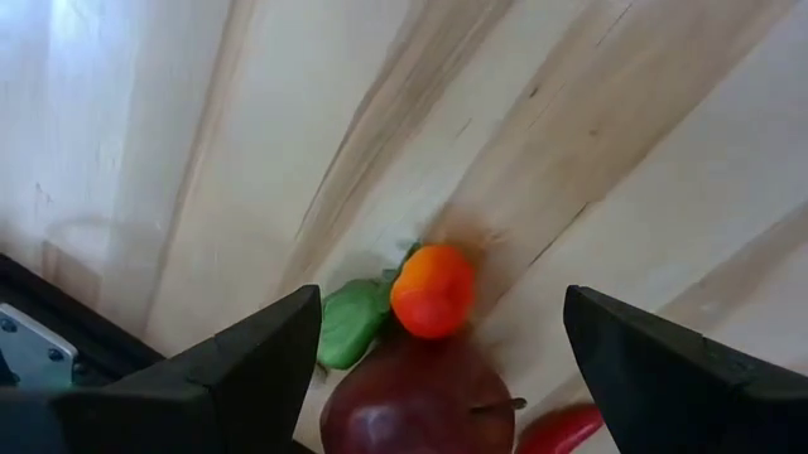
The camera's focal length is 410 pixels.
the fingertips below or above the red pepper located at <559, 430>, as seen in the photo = above
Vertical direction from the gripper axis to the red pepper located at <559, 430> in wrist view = down
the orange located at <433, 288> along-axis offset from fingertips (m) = 0.027
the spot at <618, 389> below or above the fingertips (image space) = below
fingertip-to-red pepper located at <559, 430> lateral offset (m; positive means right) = 0.056
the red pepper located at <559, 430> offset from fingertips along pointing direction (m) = 0.041
